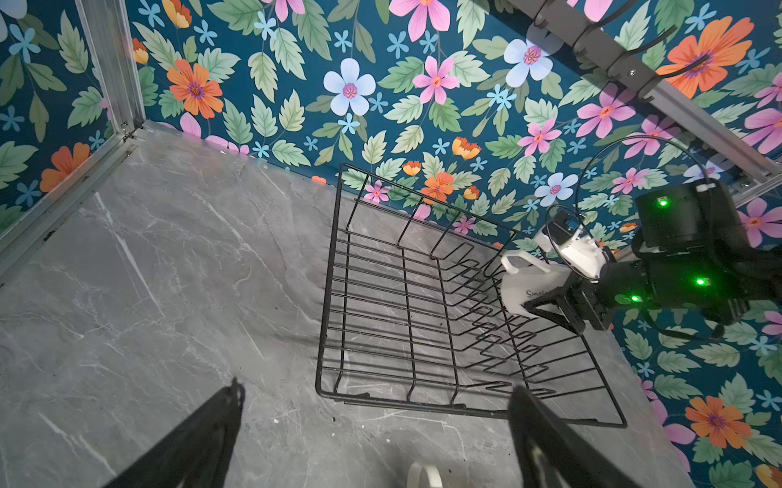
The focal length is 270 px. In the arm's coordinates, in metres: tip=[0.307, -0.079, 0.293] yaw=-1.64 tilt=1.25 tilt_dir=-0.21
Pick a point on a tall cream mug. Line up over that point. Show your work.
Tall cream mug: pixel (528, 283)
Where the gripper would land: (261, 483)
Offset right in the picture ≈ 0.332 m
Offset up in the picture ≈ 0.231 m
Picture right, in the arm's axes = (cos(yaw), sin(yaw)) = (cos(-1.64), sin(-1.64)) = (-0.069, -0.998)
Picture up, in the arm's axes = (-sin(yaw), cos(yaw)) = (0.998, -0.069)
Move = offset right · picture right + offset up · picture up = 0.332 · (-0.069, -0.998) + 0.231 · (0.998, -0.069) = (0.208, -0.347) m
New position = tip + move = (0.307, -0.079) + (0.208, -0.347) = (0.515, -0.426) m
Distance to move = √(0.208² + (-0.347)²) = 0.405 m
Already lined up (within 0.02 m)? 0.405 ≥ 0.02, so no
